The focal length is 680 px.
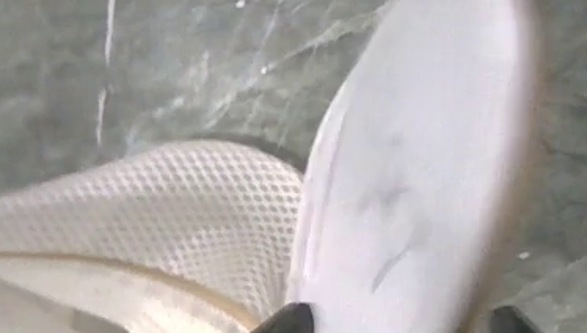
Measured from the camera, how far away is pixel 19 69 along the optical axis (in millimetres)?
383

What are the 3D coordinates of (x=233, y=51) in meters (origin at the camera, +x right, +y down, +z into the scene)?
(-0.027, -0.054, 0.341)

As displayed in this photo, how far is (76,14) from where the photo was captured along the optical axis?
0.376 metres

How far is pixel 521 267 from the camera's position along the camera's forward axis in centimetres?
27.5

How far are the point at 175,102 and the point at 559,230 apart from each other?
0.191m

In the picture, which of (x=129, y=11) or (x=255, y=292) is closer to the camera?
(x=255, y=292)

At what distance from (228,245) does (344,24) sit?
0.114m

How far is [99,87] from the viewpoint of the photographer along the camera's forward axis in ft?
1.197

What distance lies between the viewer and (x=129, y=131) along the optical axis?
0.355 meters

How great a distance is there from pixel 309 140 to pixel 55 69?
0.141 metres

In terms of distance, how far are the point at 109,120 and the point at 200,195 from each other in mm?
79

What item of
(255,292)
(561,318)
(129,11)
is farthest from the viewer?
(129,11)

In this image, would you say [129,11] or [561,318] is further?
[129,11]

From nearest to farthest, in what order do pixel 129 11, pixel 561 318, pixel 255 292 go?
pixel 561 318
pixel 255 292
pixel 129 11

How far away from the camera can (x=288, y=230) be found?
0.299 metres

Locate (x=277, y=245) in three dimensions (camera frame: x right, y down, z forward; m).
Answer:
(-0.006, 0.034, 0.298)

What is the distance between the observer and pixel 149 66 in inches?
14.03

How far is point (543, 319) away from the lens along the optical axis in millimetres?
268

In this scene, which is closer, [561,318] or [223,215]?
[561,318]

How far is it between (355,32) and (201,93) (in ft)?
0.262

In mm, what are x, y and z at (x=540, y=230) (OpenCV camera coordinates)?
(104, 26, 275)

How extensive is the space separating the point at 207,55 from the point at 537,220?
0.573ft

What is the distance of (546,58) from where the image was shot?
286mm
